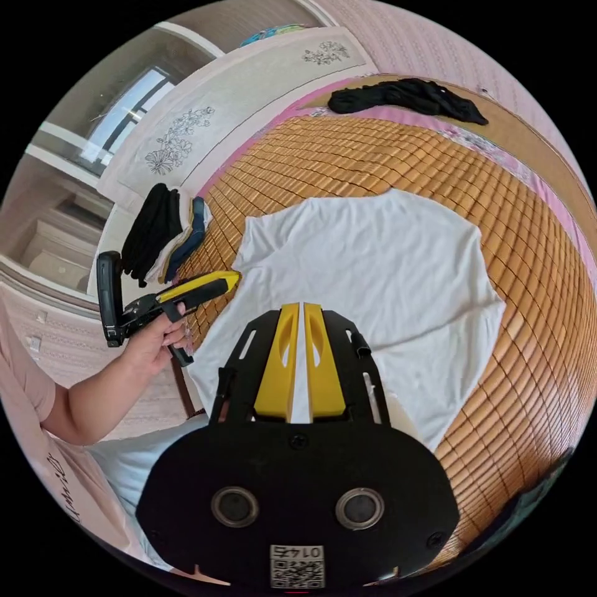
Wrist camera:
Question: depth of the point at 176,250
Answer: The point at 176,250 sits about 476 mm away.

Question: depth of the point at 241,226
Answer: The point at 241,226 sits about 410 mm away.

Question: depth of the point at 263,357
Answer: The point at 263,357 sits about 78 mm away.

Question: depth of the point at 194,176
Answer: The point at 194,176 sits about 645 mm away.

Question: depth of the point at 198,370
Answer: The point at 198,370 sits about 352 mm away.

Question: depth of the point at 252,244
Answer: The point at 252,244 sits about 356 mm away.

